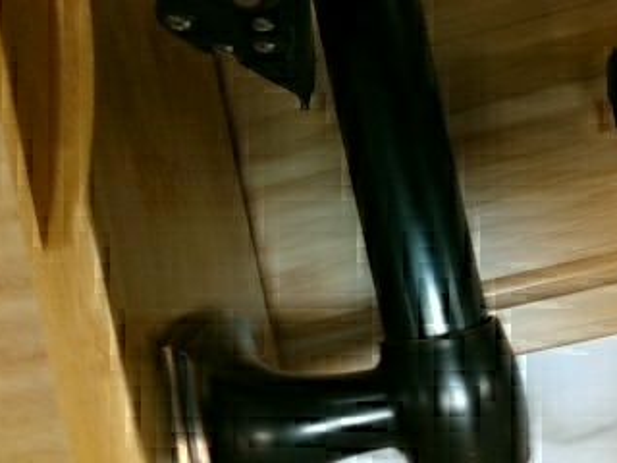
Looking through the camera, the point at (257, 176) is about 19.6 centimetres away.
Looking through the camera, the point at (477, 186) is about 18.7 centimetres away.
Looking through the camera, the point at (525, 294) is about 18.5 centimetres away.
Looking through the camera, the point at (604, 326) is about 18.2 centimetres away.
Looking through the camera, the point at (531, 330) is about 18.6 centimetres away.
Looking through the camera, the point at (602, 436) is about 19.8 centimetres away.
